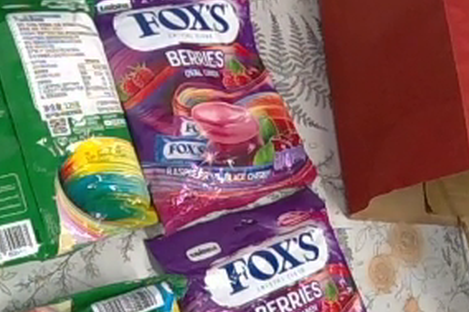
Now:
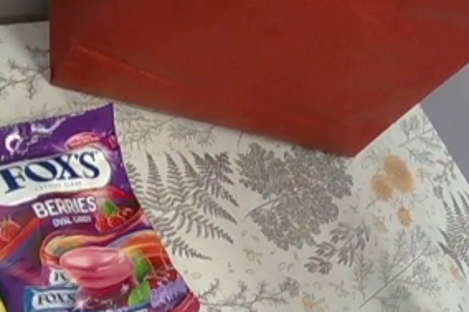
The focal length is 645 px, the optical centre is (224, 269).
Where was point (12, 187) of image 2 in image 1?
[146, 32]
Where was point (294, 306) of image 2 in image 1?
hidden
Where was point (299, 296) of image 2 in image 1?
hidden
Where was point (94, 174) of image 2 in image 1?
[224, 28]
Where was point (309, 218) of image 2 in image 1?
hidden
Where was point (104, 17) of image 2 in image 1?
out of view
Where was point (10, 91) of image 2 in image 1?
out of view
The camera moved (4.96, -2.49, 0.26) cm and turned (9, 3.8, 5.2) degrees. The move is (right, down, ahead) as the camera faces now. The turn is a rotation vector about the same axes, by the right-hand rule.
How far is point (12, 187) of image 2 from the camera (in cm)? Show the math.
Match in image 1: (146, 32)
Lens distortion: small
With the camera's turn undone = (146, 32) rotated by (-9, -3.8, -5.2) degrees = (90, 149)
Parallax in x = 90 - 12 = 78 px
Pixels from centre = 90 - 224 = -134 px
Depth = (focal length × move right - pixels from centre × move ahead) / parallax = (645 × 4.96 - (-134) × 0.26) / 78 = (3199.2 - (-34.84)) / 78 = 3234.04 / 78 = 41.5 cm
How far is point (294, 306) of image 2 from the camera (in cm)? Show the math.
Match in image 1: hidden, so can't triangulate
Depth by eye ≈ 53.7 cm
